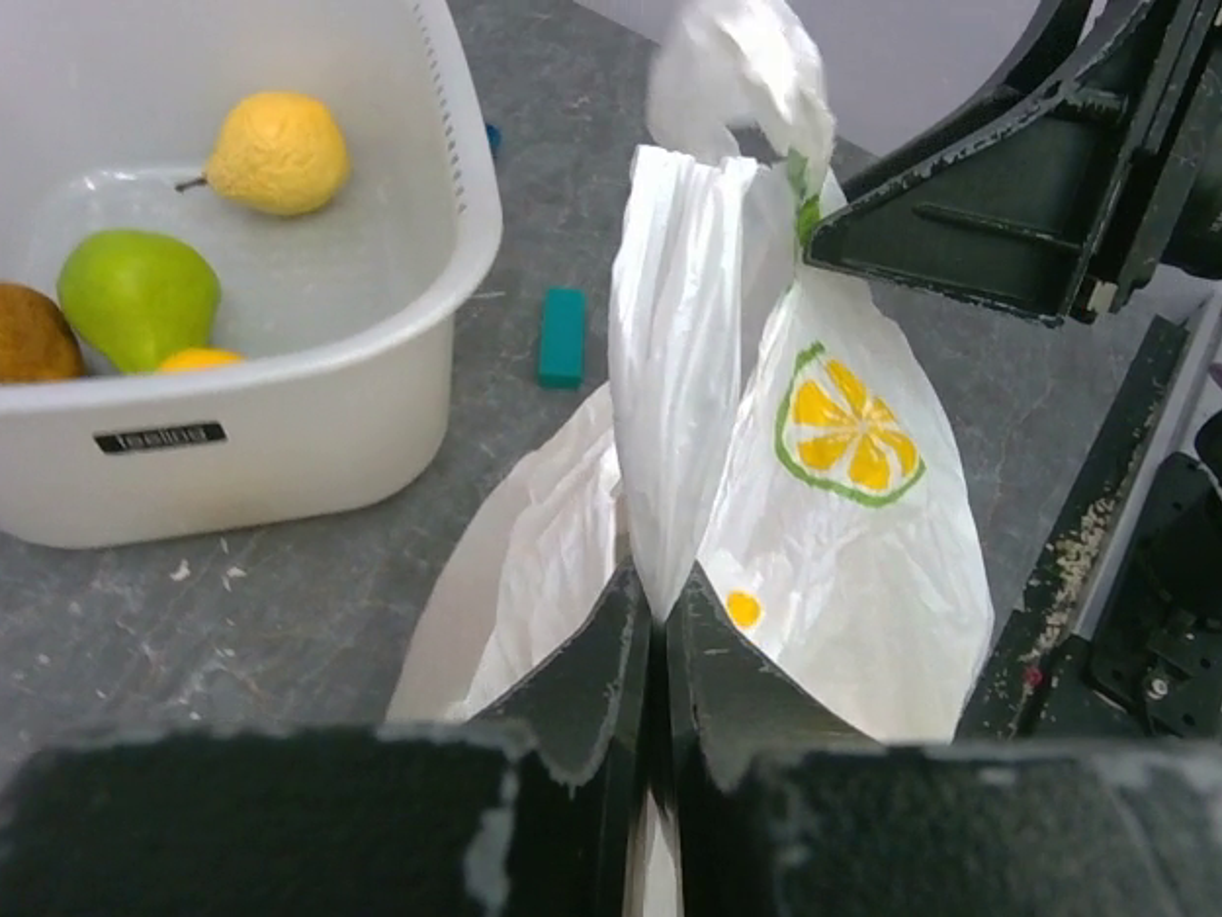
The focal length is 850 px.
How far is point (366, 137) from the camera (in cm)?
55.6
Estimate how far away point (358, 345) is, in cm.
32.1
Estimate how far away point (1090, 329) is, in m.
0.63
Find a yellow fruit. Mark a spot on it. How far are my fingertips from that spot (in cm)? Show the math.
Where the fingertips would meet: at (661, 577), depth ≈ 14.9 cm
Yellow fruit: at (276, 167), depth ≈ 51.4 cm
Ahead = object depth − fingertip depth = 51.4 − 14.9 = 36.5 cm
Right of the fingertips ≈ -24.0 cm
Down from the fingertips ≈ -20.5 cm
Total distance = √(ahead² + right² + down²) = √(36.5² + (-24.0)² + (-20.5)²) = 48.3 cm
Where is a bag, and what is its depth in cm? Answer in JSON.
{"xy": [794, 362], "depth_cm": 27.7}
